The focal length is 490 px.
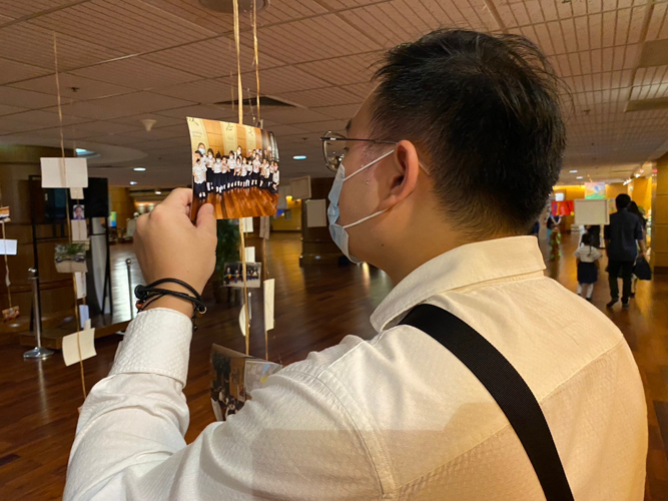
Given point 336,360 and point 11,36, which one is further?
point 11,36

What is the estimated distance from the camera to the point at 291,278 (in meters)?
10.6

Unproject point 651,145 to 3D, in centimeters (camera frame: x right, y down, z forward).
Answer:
(519, -171, 809)

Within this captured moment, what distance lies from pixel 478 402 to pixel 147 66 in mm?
3156

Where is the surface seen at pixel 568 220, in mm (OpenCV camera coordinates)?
(12022, -1516, 25375)

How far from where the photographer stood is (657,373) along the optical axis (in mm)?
4391

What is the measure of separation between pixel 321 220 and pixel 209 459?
799 cm

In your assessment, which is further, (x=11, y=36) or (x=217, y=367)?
(x=11, y=36)

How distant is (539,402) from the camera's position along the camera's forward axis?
0.53 meters

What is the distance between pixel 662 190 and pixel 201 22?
35.3 feet

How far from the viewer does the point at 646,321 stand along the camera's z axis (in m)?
6.20

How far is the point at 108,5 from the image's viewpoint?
212 cm

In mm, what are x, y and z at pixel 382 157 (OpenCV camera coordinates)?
(73, -141, 752)

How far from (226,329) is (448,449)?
6047 millimetres

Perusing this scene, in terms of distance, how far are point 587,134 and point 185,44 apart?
18.9ft

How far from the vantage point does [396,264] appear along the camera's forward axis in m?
0.76

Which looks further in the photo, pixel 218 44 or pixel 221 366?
pixel 218 44

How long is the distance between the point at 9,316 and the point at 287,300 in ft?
13.4

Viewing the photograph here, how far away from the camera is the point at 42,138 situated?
233 inches

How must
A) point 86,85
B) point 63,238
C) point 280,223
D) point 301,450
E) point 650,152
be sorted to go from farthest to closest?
point 280,223, point 650,152, point 63,238, point 86,85, point 301,450

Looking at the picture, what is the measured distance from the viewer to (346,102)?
432 centimetres

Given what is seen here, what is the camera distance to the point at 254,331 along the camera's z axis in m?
6.05

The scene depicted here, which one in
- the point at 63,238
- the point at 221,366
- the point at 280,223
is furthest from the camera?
the point at 280,223
